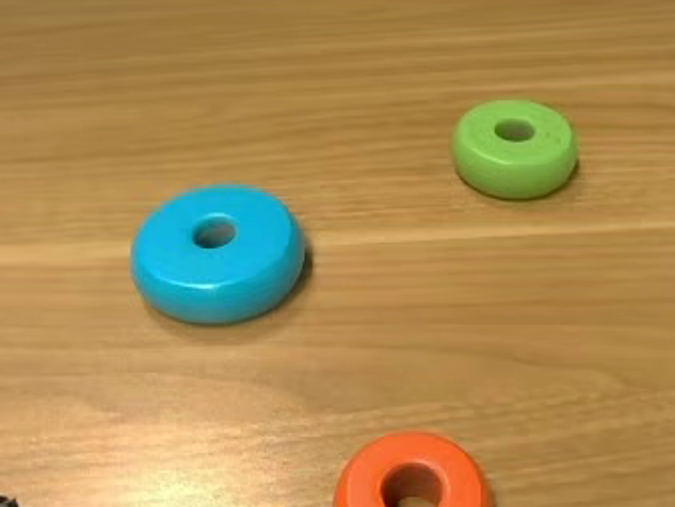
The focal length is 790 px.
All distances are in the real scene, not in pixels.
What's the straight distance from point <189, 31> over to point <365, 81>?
11.4 cm
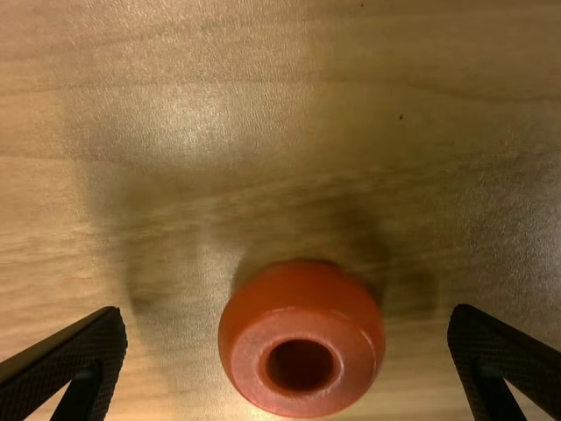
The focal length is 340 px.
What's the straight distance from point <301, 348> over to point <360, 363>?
1.8 cm
